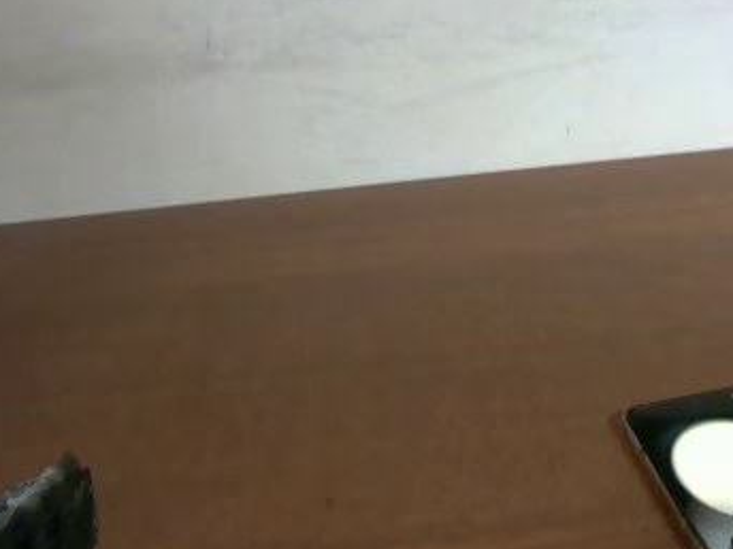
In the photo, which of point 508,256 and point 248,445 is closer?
point 248,445

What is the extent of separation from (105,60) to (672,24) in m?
0.473

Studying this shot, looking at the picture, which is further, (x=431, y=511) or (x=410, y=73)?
(x=410, y=73)

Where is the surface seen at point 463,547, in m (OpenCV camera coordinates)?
(0.041, 0.114, 0.286)

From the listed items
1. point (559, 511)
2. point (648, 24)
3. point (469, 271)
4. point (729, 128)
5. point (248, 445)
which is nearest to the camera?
point (559, 511)

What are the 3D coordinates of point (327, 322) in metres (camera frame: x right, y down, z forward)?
(-0.024, 0.031, 0.452)

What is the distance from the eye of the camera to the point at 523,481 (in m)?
0.311

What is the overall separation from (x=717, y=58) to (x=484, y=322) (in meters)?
0.341

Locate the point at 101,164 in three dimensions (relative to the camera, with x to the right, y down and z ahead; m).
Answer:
(-0.235, -0.098, 0.640)

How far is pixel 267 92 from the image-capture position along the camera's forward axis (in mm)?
600

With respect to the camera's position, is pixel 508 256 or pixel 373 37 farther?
pixel 373 37

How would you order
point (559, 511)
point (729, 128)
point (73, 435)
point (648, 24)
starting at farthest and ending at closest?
point (729, 128)
point (648, 24)
point (73, 435)
point (559, 511)

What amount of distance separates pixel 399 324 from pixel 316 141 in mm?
244

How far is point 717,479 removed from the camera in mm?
289

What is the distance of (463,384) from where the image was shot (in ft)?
1.238

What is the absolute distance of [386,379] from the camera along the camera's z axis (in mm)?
392

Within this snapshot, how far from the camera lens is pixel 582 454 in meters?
0.319

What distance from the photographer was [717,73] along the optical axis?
0.569 m

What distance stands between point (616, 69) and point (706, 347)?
0.296 metres

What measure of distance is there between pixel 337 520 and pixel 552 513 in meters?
0.095

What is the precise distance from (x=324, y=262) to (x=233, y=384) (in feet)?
0.460

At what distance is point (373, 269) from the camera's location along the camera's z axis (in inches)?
19.87

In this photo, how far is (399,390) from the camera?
381 millimetres
